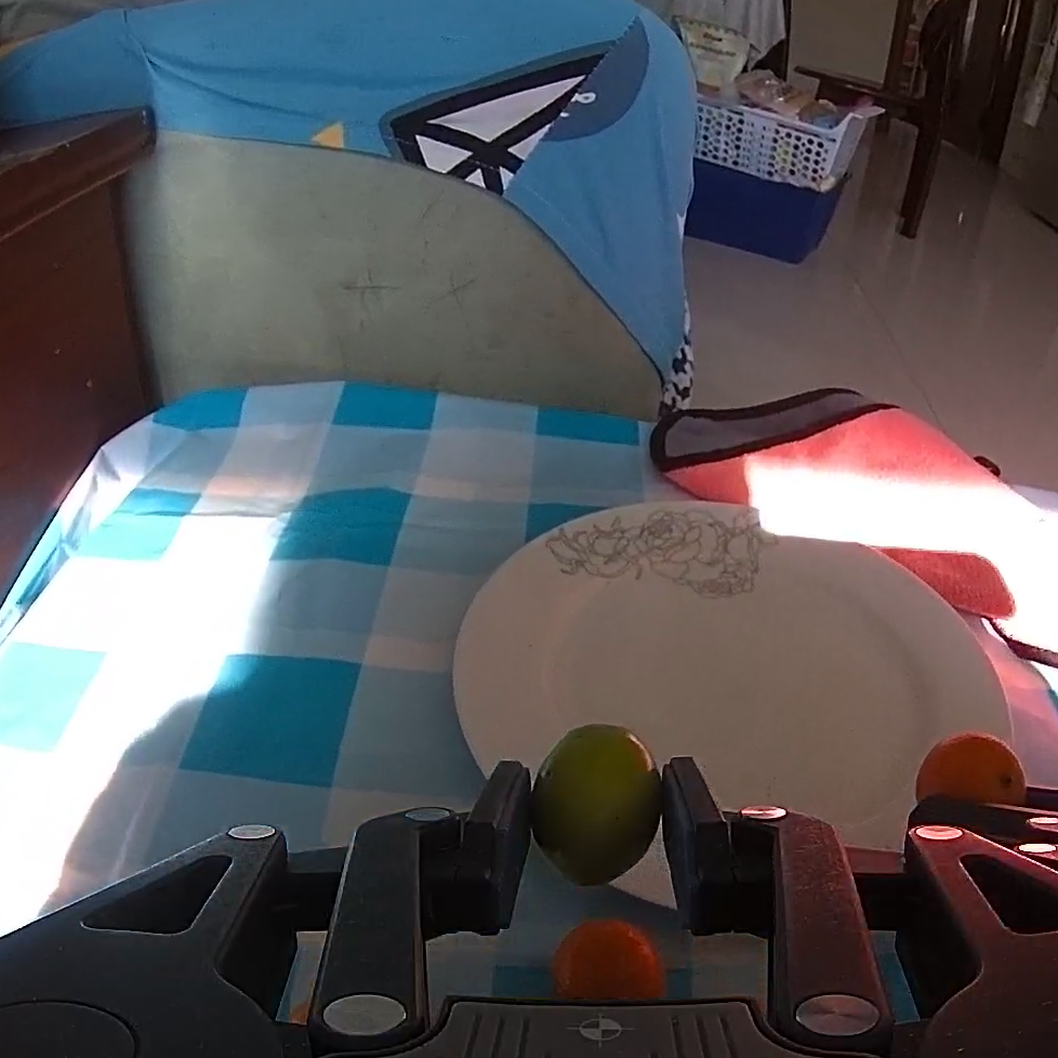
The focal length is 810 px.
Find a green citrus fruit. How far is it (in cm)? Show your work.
Pixel: (599, 802)
Edges: (597, 724), (597, 885)
Apparent size = 885 − 724 = 161 px
Actual size ≈ 2.9 cm
Distance = focal length × actual size / apparent size = 810 × 2.9 / 161 = 14.6 cm
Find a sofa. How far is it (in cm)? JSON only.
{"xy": [386, 272], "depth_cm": 39.7}
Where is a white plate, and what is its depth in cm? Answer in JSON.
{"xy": [765, 661], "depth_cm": 30.1}
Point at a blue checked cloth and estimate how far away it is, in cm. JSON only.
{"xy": [192, 693], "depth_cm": 26.8}
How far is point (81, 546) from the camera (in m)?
0.329
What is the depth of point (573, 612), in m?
0.308
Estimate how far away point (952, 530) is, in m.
0.357
